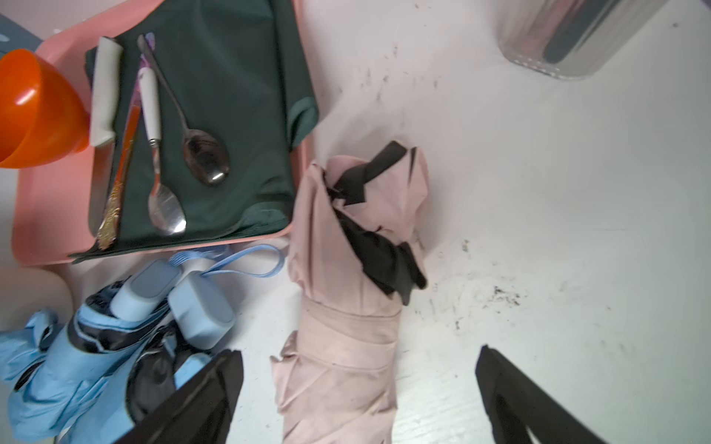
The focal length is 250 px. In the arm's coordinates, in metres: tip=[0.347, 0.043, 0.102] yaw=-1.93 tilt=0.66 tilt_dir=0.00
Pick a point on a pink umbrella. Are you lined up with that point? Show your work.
Pink umbrella: at (356, 269)
Going straight down, the gripper lands at: (380, 329)
Gap right in the picture ≈ -0.012 m
Gap up in the picture ≈ 0.031 m
Picture right, in the arm's axes = (cos(yaw), sin(yaw)) = (cos(-1.93), sin(-1.93)) = (-0.352, -0.936)
Picture up, in the arm's axes = (-sin(yaw), cos(yaw)) = (0.936, -0.352)
Move = gap right × picture right + gap up × picture up = -0.012 × (-0.352, -0.936) + 0.031 × (0.936, -0.352) = (0.033, 0.000) m
Goal = tip + move = (0.347, 0.043) + (0.033, 0.000) = (0.380, 0.043) m
Length of the move = √(0.033² + 0.000²) = 0.033 m
Lined up (within 0.02 m)? 0.033 ≥ 0.02, so no
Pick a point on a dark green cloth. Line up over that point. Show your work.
Dark green cloth: at (230, 59)
Going straight down, the gripper lands at: (380, 329)
Gap right in the picture ≈ -0.141 m
Gap up in the picture ≈ 0.204 m
Picture right, in the arm's axes = (cos(yaw), sin(yaw)) = (cos(-1.93), sin(-1.93)) = (-0.352, -0.936)
Picture up, in the arm's axes = (-sin(yaw), cos(yaw)) = (0.936, -0.352)
Move = gap right × picture right + gap up × picture up = -0.141 × (-0.352, -0.936) + 0.204 × (0.936, -0.352) = (0.241, 0.060) m
Goal = tip + move = (0.347, 0.043) + (0.241, 0.060) = (0.588, 0.103) m
Length of the move = √(0.241² + 0.060²) = 0.248 m
Already lined up (within 0.02 m)? 0.248 ≥ 0.02, so no
